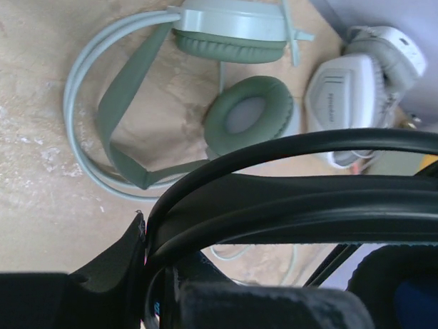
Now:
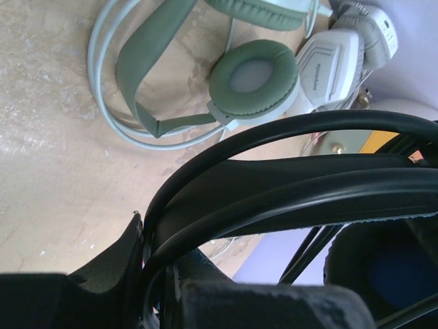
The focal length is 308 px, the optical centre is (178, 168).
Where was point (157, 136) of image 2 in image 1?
[144, 187]
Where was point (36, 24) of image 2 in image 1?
[6, 92]
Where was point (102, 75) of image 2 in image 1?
[81, 130]
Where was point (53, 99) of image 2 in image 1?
[34, 160]
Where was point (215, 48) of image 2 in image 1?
[206, 92]
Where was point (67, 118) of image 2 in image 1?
[52, 177]
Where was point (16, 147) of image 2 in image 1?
[2, 210]
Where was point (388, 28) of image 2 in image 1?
[407, 45]
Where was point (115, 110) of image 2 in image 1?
[102, 164]
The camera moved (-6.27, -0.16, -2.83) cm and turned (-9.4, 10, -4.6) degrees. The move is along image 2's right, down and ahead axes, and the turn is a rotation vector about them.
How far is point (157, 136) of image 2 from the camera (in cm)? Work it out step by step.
Match in image 1: (144, 187)
Lens distortion: small
Corrected for the turn = (144, 187) rotated by (9.4, -10, 4.6) degrees = (88, 131)
Disparity in x = 88 - 157 = -69 px
Pixels from centre = 88 - 178 = -90 px
Depth = (focal length · move right - pixels from centre · move ahead) / disparity = (308 · (-6.27) - (-90) · (-2.83)) / (-69) = (-1931.16 - 254.7) / (-69) = -2185.86 / (-69) = 31.7 cm
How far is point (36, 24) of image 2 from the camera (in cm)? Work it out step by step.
Match in image 1: (6, 92)
Lens distortion: small
Corrected for the turn = (6, 92) rotated by (9.4, -10, 4.6) degrees = (-78, 2)
Disparity in x = -78 - 36 = -114 px
Pixels from centre = -78 - 178 = -256 px
Depth = (focal length · move right - pixels from centre · move ahead) / disparity = (308 · (-6.27) - (-256) · (-2.83)) / (-114) = (-1931.16 - 724.48) / (-114) = -2655.64 / (-114) = 23.3 cm
